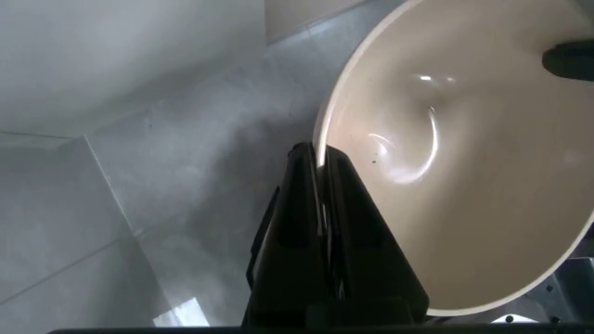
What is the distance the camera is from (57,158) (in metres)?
0.542

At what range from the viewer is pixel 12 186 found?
433 mm

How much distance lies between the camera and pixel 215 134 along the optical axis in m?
0.679

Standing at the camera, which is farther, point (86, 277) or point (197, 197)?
point (197, 197)

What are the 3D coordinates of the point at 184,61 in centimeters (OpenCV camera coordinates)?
(-17.7, -17.4, 47.3)

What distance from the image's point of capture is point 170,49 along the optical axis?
413 millimetres

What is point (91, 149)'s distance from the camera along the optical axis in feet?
2.111

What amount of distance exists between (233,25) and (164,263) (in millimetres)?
536

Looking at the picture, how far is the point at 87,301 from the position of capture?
0.480 metres

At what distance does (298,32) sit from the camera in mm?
680

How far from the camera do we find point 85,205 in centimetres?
56.6

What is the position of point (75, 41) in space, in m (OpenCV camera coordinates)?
(-0.227, -0.134, 0.305)

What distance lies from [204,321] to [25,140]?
530 mm

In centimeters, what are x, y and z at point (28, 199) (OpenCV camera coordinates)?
(-40.6, 4.3, 44.9)

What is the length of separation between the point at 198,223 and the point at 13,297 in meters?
0.342

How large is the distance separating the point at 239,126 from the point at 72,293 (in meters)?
0.429

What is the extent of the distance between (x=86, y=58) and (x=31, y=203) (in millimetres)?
265

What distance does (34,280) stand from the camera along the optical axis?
0.408 m

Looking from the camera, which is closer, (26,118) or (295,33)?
(26,118)

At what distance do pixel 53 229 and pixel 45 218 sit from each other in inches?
0.84

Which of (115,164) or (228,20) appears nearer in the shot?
(228,20)
